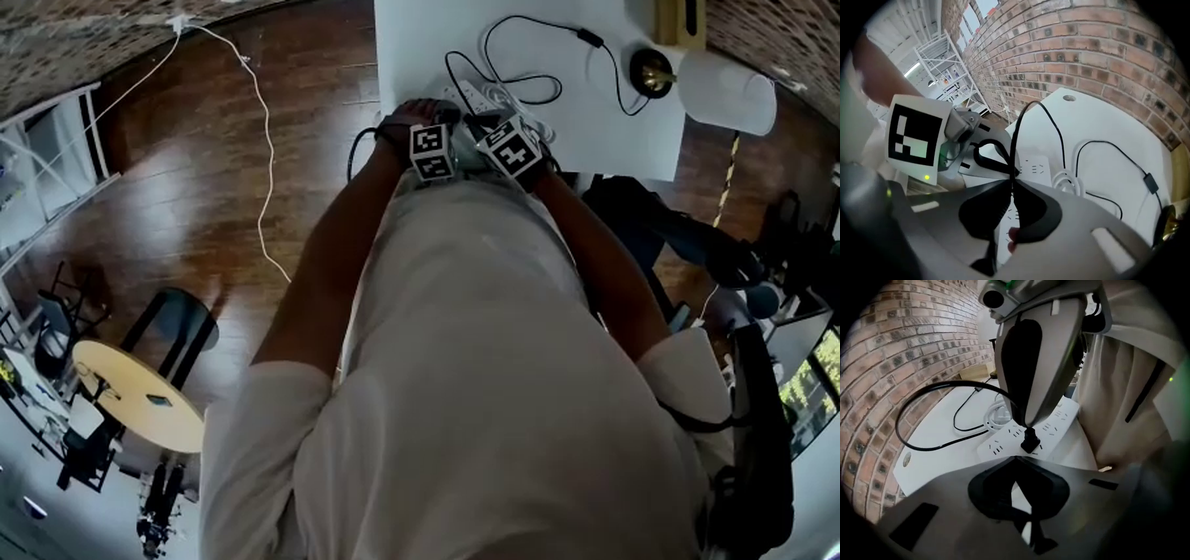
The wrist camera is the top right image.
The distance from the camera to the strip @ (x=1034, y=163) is 6 inches.
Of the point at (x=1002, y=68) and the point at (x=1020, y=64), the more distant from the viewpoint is the point at (x=1002, y=68).
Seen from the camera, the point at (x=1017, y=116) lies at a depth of 41 inches.
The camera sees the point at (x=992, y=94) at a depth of 46 inches.
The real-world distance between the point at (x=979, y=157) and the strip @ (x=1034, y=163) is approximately 4 inches.
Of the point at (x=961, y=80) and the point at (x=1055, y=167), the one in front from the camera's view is the point at (x=1055, y=167).
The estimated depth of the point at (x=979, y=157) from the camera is 5 inches.
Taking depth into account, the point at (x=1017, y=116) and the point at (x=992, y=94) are 23 inches apart.
